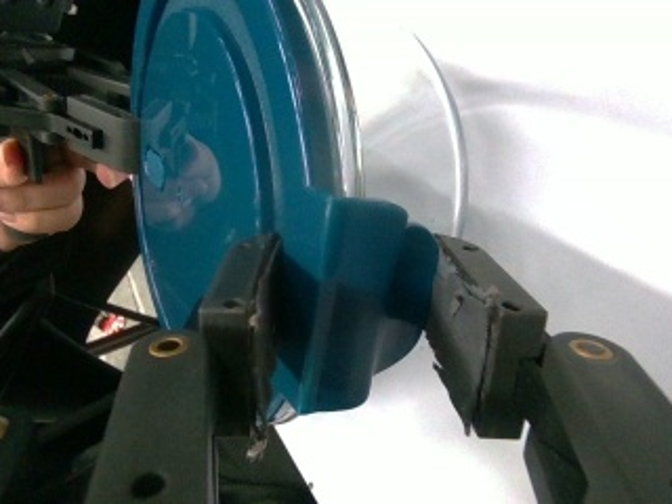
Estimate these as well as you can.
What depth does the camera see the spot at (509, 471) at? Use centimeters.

13.5

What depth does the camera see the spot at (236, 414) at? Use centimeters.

7.3

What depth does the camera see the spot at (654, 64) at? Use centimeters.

15.2

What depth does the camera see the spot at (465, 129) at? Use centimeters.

19.0

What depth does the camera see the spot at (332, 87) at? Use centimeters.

9.2

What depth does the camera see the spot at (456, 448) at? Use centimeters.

14.7

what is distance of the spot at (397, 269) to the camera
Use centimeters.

9.8

